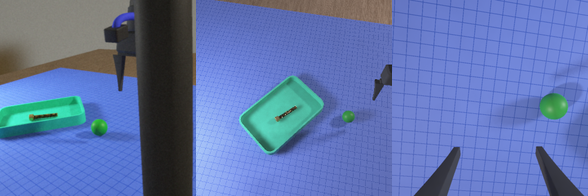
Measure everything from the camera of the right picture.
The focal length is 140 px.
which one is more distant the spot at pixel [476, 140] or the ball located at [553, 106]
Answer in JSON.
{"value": "spot at pixel [476, 140]"}

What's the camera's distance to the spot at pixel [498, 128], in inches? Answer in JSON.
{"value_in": 9.3}

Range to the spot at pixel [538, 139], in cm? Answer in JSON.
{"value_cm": 23.9}

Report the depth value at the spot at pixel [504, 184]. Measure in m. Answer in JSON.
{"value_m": 0.248}

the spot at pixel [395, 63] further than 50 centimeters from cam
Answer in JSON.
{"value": false}

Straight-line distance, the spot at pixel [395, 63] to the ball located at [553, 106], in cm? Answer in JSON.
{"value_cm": 23.8}

